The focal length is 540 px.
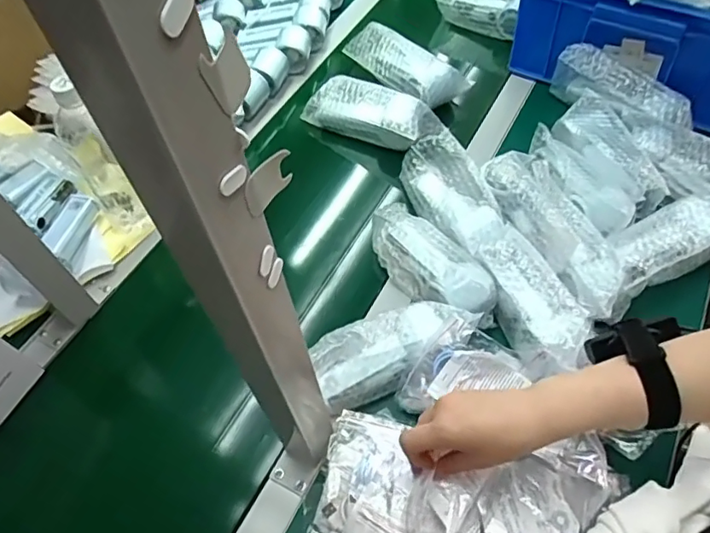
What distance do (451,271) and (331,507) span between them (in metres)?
0.27

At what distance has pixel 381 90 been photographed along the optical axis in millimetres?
788

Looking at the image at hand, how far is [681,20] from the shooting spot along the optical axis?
66.1 centimetres

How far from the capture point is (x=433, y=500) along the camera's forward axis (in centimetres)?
45.7

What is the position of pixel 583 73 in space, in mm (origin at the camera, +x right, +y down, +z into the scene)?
(314, -266, 749)

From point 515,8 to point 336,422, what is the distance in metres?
0.72

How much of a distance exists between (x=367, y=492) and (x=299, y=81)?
683mm

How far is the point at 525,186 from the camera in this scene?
0.62 m

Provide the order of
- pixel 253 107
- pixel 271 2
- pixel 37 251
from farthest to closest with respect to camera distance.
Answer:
pixel 271 2 → pixel 253 107 → pixel 37 251

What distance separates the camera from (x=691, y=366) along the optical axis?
0.40 metres

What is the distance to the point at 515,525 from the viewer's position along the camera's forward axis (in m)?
0.46

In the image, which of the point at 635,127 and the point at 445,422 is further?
the point at 635,127

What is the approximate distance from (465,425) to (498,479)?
105 mm

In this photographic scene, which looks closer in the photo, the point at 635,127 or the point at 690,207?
the point at 690,207

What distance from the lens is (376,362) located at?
0.54 metres

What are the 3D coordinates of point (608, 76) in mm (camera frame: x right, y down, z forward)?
(341, -256, 733)

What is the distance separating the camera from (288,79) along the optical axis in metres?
0.90

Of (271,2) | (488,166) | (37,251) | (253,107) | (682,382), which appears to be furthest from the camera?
(271,2)

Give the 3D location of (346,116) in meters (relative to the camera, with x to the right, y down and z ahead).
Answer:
(-0.013, -0.217, 0.789)

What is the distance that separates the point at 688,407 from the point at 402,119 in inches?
19.62

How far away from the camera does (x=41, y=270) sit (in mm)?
577

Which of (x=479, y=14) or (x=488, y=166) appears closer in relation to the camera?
(x=488, y=166)

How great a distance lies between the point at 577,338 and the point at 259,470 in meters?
0.56
